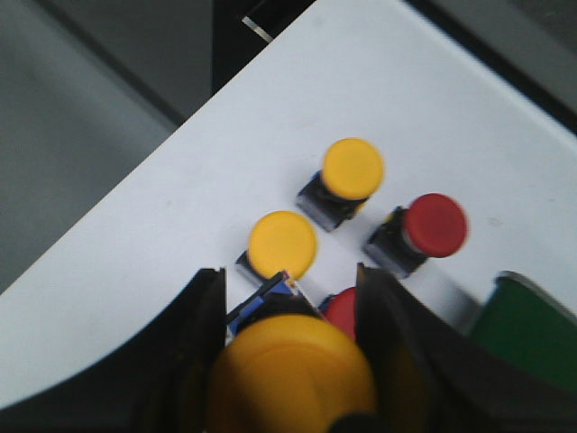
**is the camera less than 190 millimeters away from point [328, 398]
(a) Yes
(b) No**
(a) Yes

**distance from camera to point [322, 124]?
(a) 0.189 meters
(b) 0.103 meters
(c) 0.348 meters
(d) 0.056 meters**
(c) 0.348 meters

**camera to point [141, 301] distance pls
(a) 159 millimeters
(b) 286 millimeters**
(b) 286 millimeters

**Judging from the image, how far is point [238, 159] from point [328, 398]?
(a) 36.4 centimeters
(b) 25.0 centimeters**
(b) 25.0 centimeters

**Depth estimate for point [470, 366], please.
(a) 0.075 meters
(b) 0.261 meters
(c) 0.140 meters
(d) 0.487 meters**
(a) 0.075 meters

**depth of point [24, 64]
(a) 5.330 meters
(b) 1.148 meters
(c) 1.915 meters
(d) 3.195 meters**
(b) 1.148 meters

